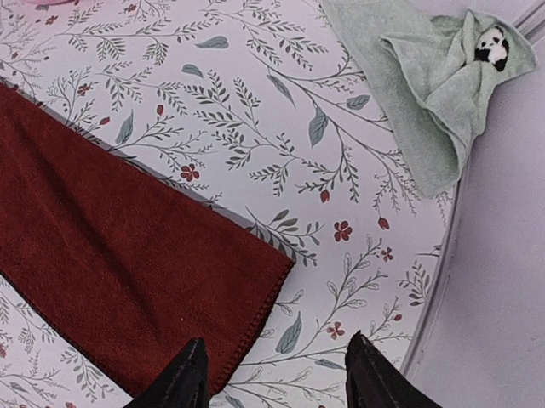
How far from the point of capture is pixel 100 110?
0.214 m

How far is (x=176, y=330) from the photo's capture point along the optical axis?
18.2cm

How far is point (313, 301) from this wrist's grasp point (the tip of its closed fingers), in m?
0.121

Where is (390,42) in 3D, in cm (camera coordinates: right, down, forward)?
(12.7, -17.3, 26.6)

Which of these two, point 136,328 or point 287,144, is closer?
point 136,328

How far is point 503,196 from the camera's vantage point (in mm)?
236

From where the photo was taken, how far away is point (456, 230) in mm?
260

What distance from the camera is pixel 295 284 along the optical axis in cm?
21.0

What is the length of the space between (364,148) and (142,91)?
0.202 m

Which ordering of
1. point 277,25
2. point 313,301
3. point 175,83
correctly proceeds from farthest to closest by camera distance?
point 277,25, point 175,83, point 313,301

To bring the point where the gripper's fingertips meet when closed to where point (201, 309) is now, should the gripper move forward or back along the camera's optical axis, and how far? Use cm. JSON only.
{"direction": "forward", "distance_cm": 9.6}

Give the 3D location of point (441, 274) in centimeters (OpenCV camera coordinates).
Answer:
(15.8, 6.8, 23.8)

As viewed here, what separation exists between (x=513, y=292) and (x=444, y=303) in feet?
0.240

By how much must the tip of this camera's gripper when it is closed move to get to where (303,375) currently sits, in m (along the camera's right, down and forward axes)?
(0.021, 0.081, 0.101)

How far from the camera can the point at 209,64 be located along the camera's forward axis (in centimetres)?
24.0

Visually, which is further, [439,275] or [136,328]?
[439,275]

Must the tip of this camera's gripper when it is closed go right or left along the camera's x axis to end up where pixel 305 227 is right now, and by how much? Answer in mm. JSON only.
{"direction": "right", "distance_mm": 23}

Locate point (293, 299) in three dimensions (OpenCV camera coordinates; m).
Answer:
(0.014, 0.073, 0.207)

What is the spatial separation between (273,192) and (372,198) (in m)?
0.084

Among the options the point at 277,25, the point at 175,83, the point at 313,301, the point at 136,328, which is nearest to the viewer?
the point at 136,328

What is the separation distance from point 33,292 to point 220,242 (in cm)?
16.2

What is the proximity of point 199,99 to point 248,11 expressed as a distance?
0.126m

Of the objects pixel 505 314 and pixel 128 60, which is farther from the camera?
pixel 128 60

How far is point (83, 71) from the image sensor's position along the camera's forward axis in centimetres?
21.8

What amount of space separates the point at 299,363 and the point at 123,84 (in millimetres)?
276

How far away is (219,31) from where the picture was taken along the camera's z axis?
25.0 centimetres

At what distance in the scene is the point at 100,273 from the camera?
0.597 ft
